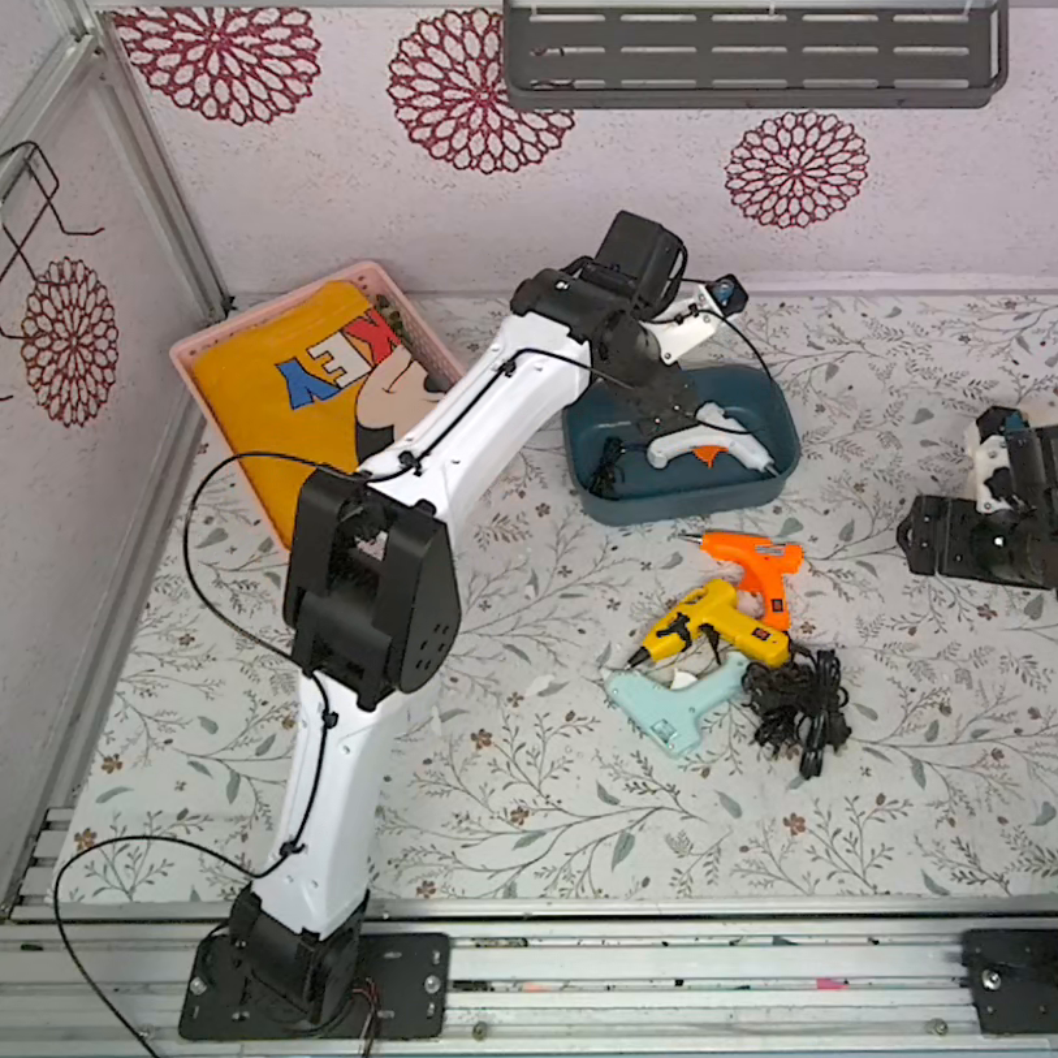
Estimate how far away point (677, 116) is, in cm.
110.1
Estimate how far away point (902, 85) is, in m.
0.959
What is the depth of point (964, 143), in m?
1.126
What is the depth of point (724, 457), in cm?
107.0
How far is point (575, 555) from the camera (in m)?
1.012
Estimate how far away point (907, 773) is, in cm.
86.7
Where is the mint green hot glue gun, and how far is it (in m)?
(670, 715), 0.878 m
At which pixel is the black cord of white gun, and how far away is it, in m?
(604, 486), 1.026 m
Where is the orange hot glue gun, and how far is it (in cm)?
(764, 564), 97.9 cm
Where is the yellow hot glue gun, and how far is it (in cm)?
(712, 609), 94.0 cm
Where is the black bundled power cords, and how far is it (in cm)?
(799, 705), 87.4 cm
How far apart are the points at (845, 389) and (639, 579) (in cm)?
35.5
